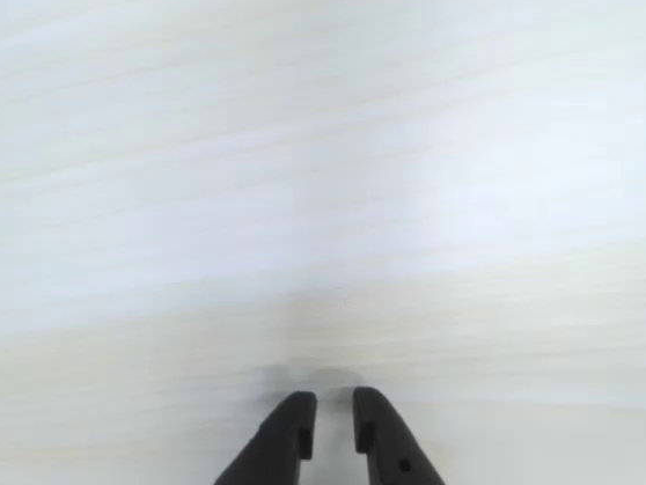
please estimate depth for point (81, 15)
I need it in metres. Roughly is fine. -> roughly 0.14 metres
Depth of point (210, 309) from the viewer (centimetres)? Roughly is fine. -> roughly 13 centimetres
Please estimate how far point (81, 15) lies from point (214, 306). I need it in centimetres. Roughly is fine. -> roughly 11 centimetres
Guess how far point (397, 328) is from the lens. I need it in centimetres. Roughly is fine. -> roughly 13 centimetres
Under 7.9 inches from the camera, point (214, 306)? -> yep
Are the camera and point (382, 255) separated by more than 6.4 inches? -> nope
